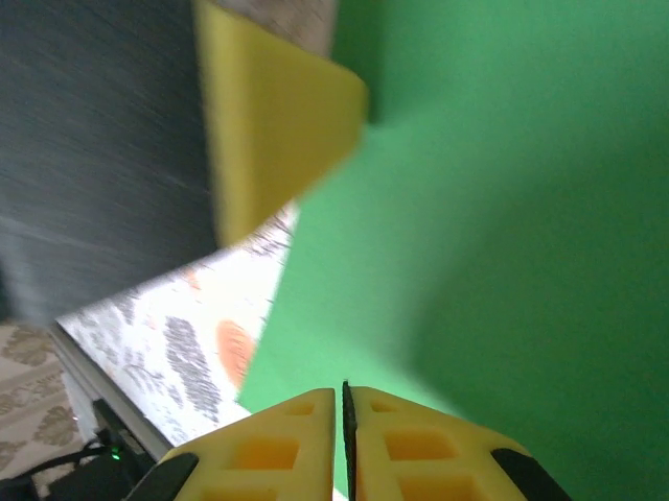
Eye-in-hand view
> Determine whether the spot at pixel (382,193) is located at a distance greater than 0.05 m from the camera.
Yes
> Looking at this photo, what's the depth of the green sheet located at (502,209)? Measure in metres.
~0.076 m
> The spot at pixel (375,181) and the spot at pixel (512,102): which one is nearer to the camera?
The spot at pixel (512,102)
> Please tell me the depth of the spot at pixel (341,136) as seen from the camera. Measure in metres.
~0.079 m
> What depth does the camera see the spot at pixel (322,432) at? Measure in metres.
~0.069 m
